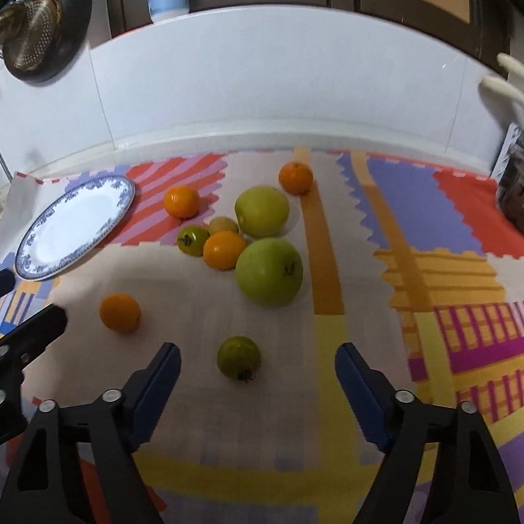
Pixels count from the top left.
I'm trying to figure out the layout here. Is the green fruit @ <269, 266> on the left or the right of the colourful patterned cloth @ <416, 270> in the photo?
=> left
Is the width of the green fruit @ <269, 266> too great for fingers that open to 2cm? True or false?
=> true
